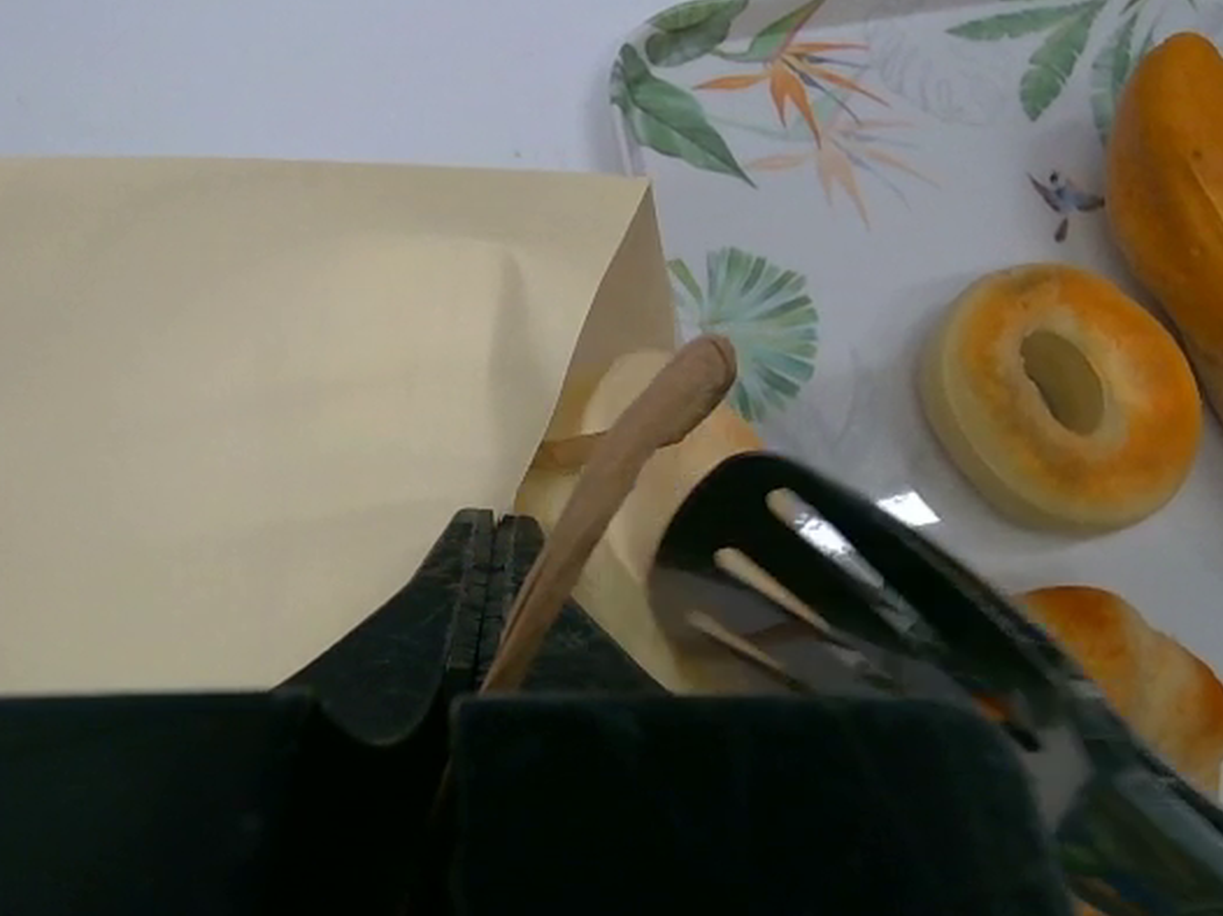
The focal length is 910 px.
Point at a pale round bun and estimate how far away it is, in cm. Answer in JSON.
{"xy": [1061, 394], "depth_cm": 31.6}
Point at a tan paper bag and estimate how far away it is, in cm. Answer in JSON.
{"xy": [136, 424], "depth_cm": 24.8}
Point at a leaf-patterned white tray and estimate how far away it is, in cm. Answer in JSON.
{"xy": [859, 145], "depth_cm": 37.1}
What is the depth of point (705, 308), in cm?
35.4
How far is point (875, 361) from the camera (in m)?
0.346
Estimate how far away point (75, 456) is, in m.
0.251
